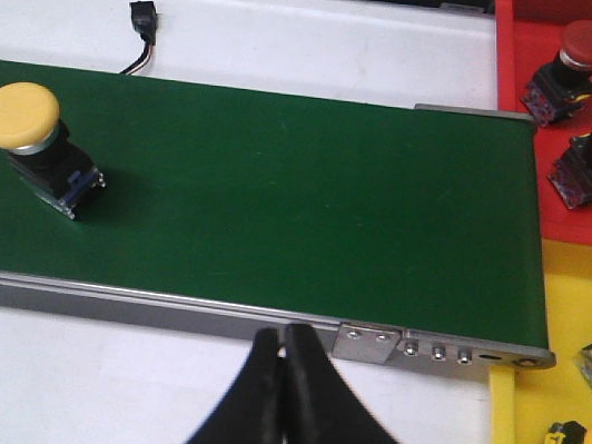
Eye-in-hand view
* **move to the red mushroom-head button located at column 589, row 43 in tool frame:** Right 201 millimetres, up 51 millimetres, forward 292 millimetres.
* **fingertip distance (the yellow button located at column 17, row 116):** 204 millimetres.
